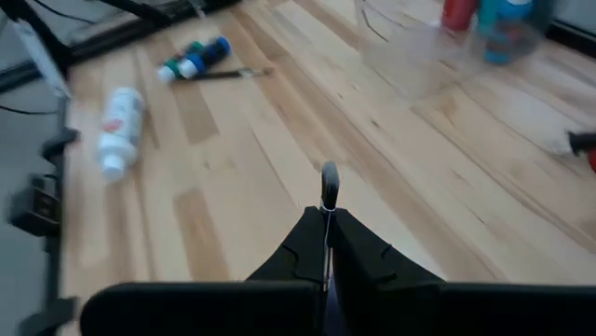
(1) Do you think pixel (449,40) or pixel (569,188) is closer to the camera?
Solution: pixel (569,188)
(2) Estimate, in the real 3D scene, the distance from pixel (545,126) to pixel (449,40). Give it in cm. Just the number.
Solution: 20.7
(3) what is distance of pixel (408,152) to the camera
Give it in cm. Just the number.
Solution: 36.7
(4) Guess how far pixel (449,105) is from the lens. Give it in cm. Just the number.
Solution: 40.0
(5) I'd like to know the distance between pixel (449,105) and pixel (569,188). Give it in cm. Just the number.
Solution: 15.9
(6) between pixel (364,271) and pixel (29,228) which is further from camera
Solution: pixel (29,228)
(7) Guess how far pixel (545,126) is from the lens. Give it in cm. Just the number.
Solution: 35.5
